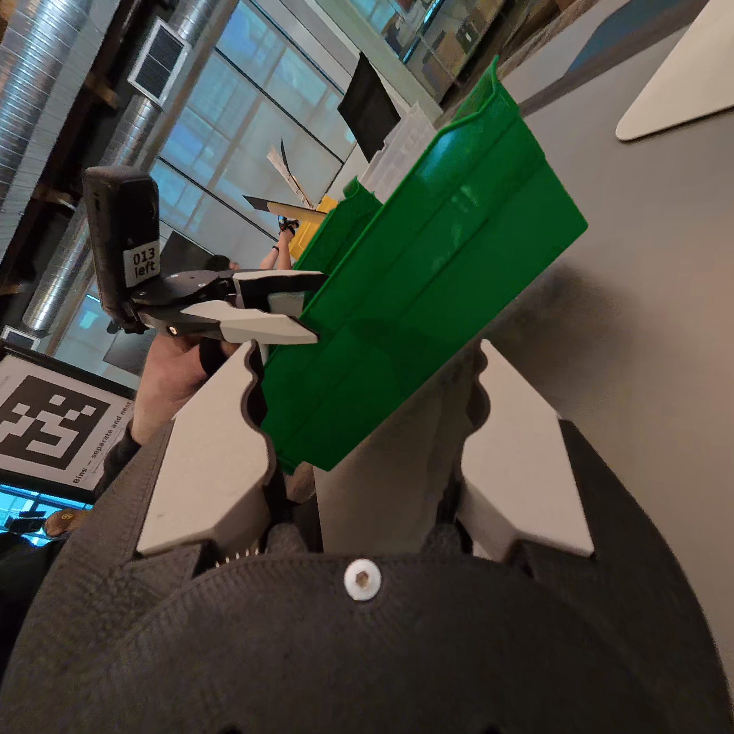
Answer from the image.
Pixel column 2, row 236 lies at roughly 99.3 inches from the camera.
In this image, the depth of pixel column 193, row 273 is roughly 10.9 inches.
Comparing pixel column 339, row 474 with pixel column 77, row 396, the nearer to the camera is pixel column 339, row 474.
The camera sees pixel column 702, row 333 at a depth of 5.8 inches.
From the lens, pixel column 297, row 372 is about 9.1 inches away.
